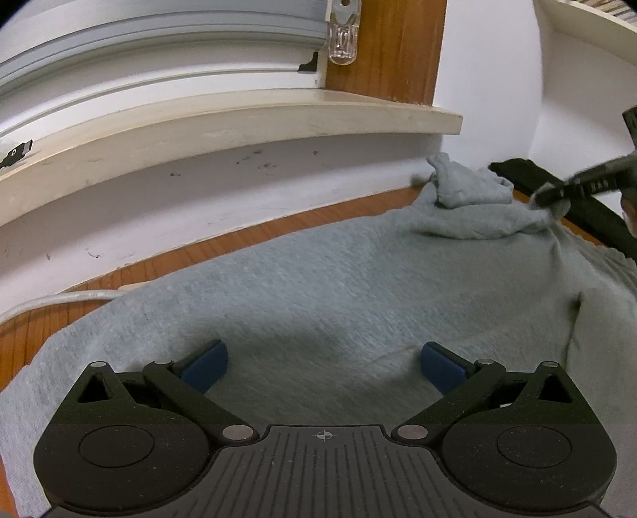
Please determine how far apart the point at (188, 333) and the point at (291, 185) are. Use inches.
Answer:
6.6
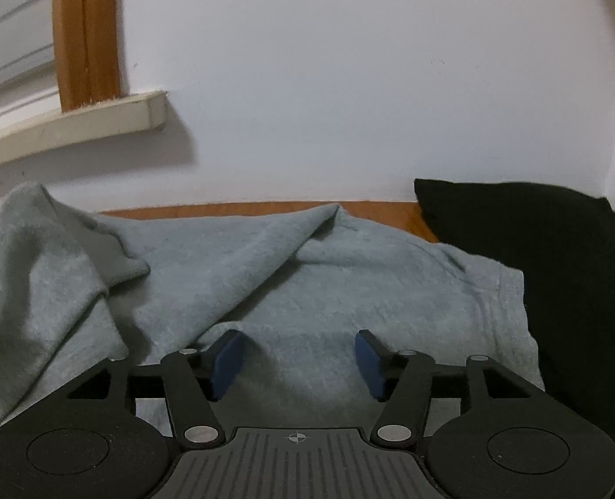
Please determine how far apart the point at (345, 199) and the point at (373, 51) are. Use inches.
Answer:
5.8
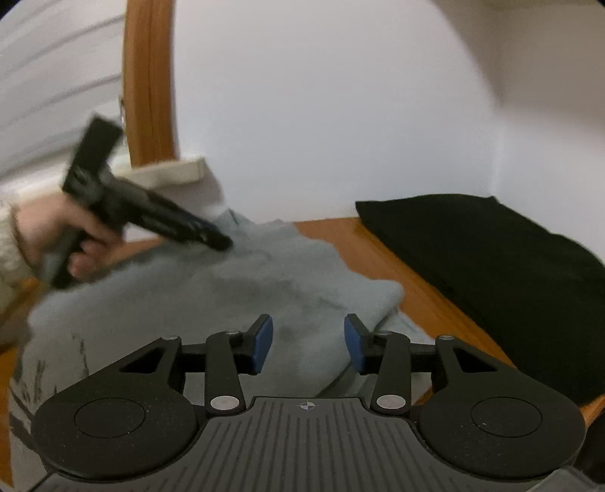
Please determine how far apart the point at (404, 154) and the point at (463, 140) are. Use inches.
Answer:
5.3
